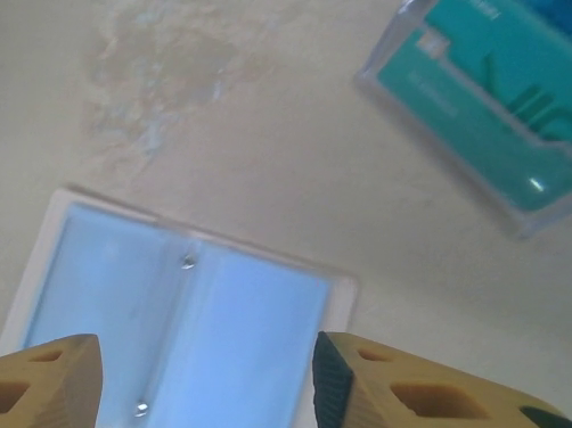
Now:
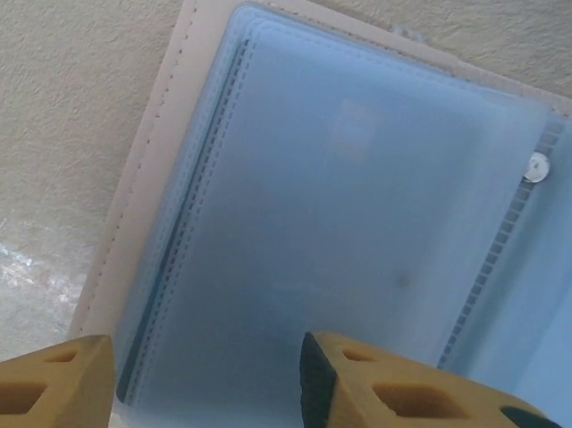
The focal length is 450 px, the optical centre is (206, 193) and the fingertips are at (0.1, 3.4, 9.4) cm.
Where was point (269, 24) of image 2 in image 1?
[80, 210]
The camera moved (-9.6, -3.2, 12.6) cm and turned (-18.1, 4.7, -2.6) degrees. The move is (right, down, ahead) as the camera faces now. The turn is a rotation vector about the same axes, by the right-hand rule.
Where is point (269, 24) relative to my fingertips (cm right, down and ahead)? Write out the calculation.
In image 1: (80, 210)
Lens distortion: small
With the camera's turn undone = (80, 210) rotated by (18.1, -4.7, 2.6) degrees = (35, 56)
Parallax in x = 35 - 269 = -234 px
Pixels from centre = 35 - 206 = -171 px
Depth = (focal length · move right - pixels from centre · move ahead) / parallax = (450 · (-9.6) - (-171) · 12.6) / (-234) = (-4320 - (-2154.6)) / (-234) = -2165.4 / (-234) = 9.3 cm
Right of the camera = (x - centre x) · depth / focal length = (269 - 206) · 9.3 / 450 = 1.3 cm
Down from the camera = (y - centre y) · depth / focal length = (24 - 193) · 9.3 / 450 = -3.5 cm
From the fingertips = (right, down, depth) - fingertips = (1.3, -3.5, 9.3) - (0.1, 3.4, 9.4) = (1.2, -6.9, -0.1) cm
If I closed now, would that point be between the fingertips? no
